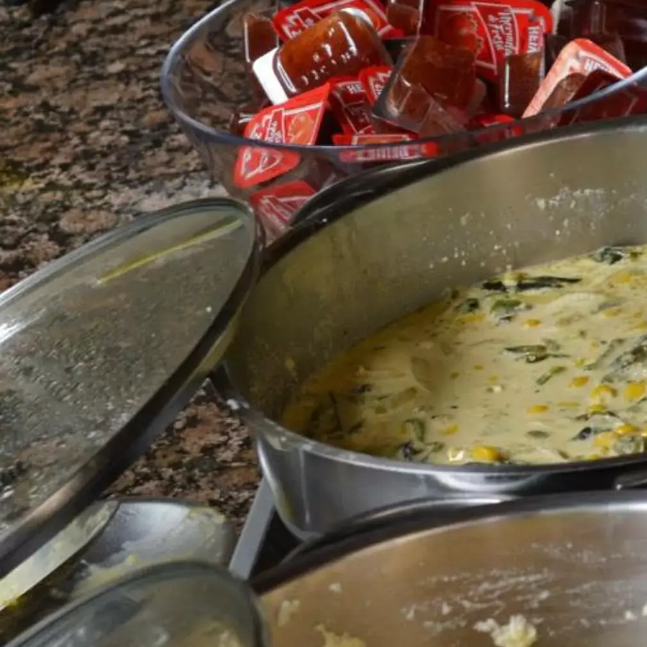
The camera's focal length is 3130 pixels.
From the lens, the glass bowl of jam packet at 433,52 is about 124.2 centimetres away.
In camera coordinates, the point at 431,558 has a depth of 100.4 centimetres.
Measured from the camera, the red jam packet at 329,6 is 133.1 centimetres away.
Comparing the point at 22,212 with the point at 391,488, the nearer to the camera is the point at 391,488.
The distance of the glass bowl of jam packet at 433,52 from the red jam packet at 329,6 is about 10.7 centimetres.
